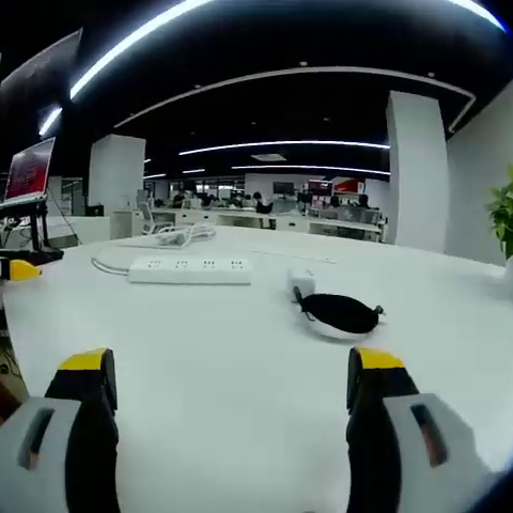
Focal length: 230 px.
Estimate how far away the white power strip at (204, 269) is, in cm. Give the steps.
Real size: about 19.8 cm
Endpoints: (129, 269), (251, 269)
Apparent size = 251 - 129 = 122 px
Distance = focal length * real size / apparent size = 230 * 19.8 / 122 = 37.3 cm
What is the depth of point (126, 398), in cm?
12.2
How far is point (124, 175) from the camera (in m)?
4.32
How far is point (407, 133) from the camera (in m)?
1.87
